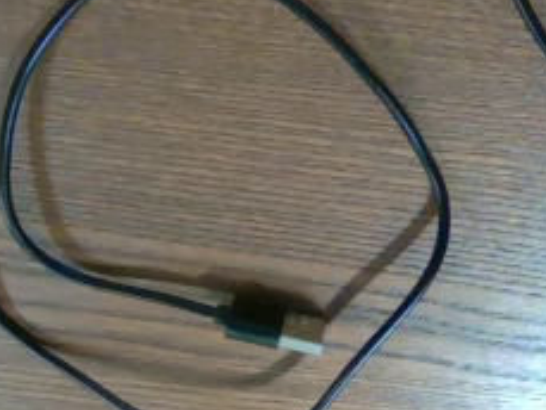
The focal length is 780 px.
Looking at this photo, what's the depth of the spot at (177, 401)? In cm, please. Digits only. 25.4
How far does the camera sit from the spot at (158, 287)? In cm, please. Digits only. 24.0
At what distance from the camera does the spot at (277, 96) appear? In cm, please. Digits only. 21.6
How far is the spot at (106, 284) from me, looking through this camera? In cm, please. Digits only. 24.1
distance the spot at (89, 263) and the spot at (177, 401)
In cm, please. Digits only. 5.4
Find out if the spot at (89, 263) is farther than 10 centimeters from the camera Yes
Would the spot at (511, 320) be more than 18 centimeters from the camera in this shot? Yes
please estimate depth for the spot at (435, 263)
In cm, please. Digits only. 22.6
